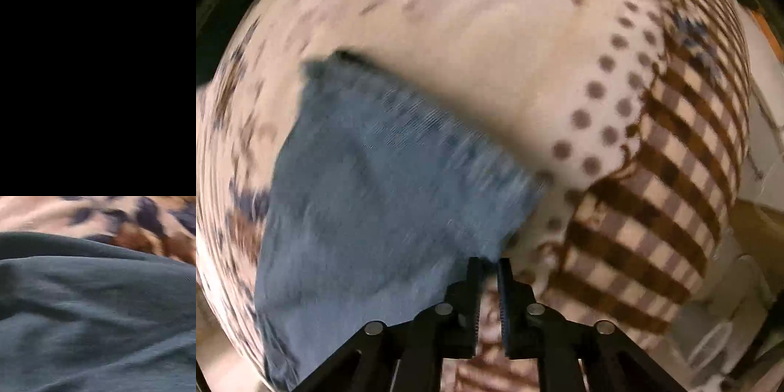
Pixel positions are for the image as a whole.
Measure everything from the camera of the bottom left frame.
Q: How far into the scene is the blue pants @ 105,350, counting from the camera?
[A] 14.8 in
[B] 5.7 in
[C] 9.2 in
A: [B]
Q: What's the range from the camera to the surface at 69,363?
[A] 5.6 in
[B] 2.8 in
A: [A]
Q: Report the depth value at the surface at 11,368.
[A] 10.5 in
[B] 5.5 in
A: [B]
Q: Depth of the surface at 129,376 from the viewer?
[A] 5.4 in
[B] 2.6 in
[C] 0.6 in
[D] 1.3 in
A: [A]
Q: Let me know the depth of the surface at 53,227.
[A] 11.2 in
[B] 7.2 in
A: [B]
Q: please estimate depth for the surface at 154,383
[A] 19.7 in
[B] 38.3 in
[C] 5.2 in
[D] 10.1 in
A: [C]
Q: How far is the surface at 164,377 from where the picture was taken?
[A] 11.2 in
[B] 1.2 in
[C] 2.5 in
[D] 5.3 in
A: [D]
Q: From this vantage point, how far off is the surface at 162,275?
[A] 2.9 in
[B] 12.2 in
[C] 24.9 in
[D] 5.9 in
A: [D]
